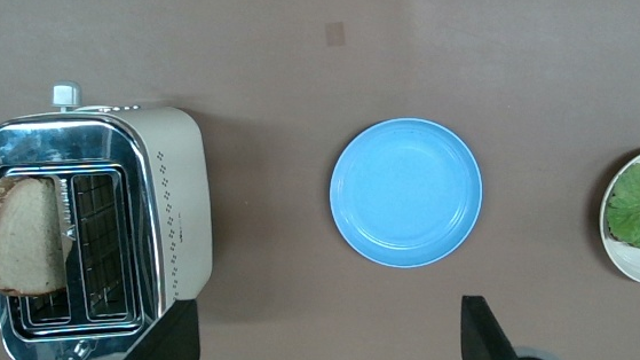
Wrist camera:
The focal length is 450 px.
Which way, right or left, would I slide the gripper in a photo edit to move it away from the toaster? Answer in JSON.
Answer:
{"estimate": "right"}
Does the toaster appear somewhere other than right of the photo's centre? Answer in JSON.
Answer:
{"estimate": "yes"}
